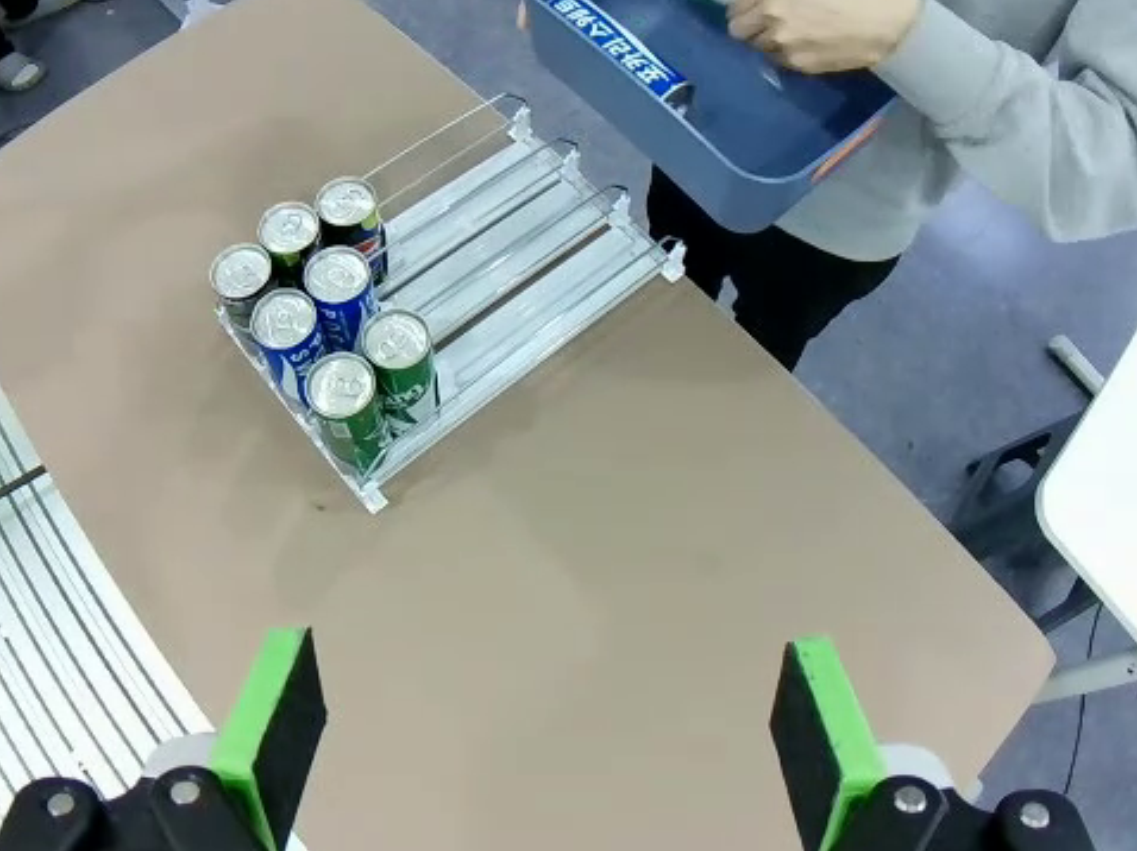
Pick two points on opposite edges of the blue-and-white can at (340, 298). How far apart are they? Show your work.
Real size ≈ 4.6 cm
Edge pixels: (315, 304), (374, 292)
Apparent size = √((374 − 315)² + (304 − 292)²) = 60 px
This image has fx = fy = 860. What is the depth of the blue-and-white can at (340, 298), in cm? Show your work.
Distance = focal length × real size ÷ apparent size = 860 × 4.6 ÷ 60 = 65.9 cm
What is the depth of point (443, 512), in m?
0.72
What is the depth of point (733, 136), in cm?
64.0
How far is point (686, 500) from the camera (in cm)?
73.1
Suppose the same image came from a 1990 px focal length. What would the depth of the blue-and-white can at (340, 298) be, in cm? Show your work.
Distance = focal length × real size ÷ apparent size = 1990 × 4.6 ÷ 60 = 152.6 cm
